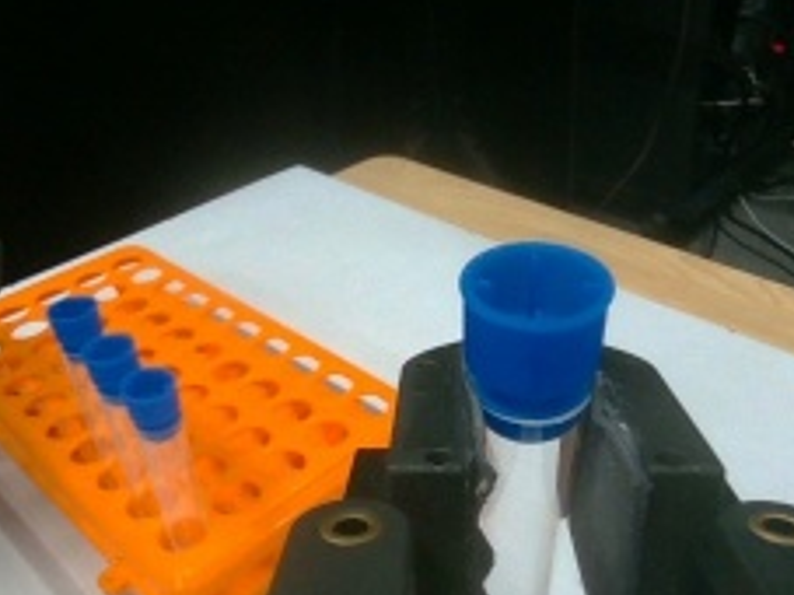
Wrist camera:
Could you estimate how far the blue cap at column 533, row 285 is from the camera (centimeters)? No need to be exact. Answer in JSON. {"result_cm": 8}
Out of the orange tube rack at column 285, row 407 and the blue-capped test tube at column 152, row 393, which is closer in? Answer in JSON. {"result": "blue-capped test tube"}
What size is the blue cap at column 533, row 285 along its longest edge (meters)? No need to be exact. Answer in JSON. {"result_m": 0.02}
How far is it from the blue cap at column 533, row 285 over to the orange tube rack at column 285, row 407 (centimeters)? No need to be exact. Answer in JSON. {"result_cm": 26}
